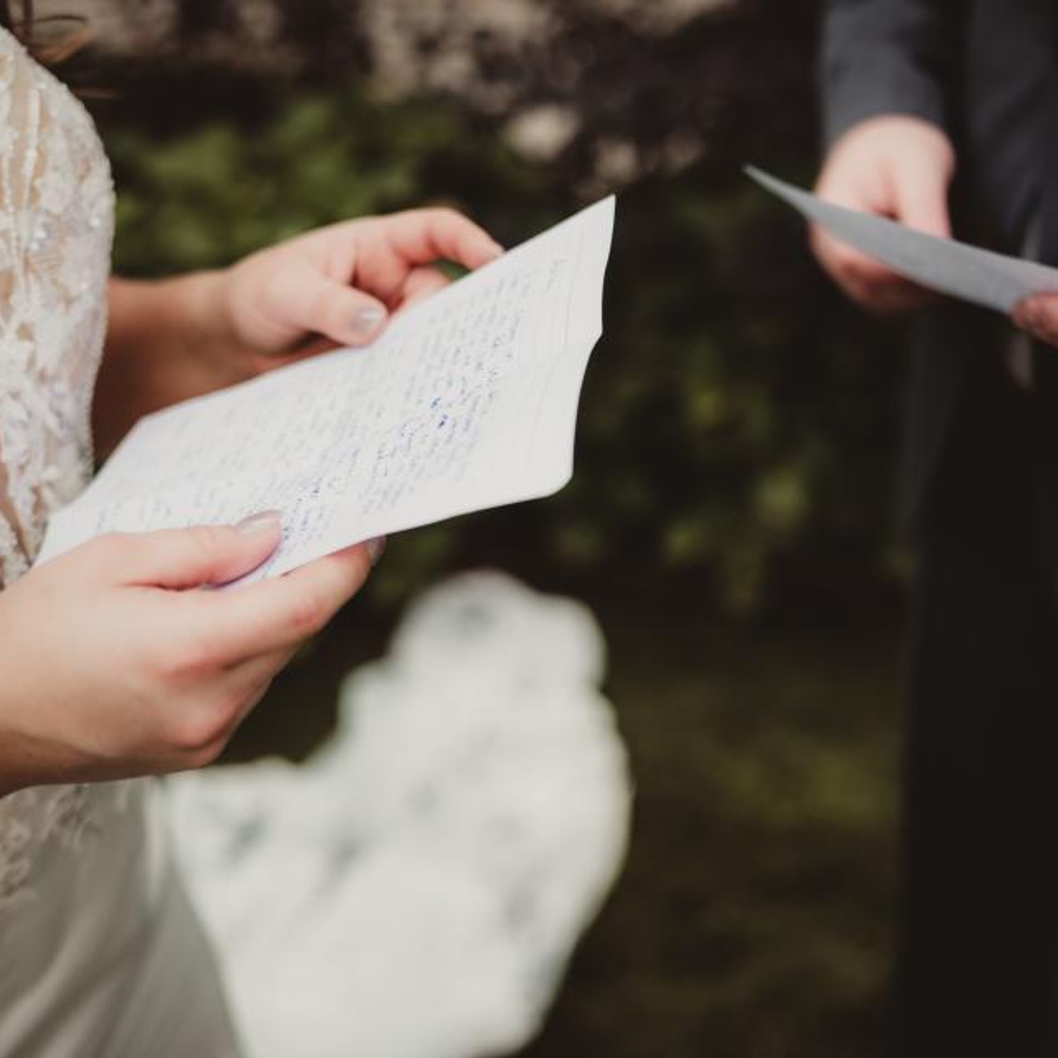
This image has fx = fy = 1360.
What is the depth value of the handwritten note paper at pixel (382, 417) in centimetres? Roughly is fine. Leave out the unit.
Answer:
44
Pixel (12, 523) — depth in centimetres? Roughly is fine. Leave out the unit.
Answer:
47
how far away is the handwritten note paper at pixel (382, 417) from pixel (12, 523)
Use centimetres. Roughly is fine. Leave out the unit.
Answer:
14
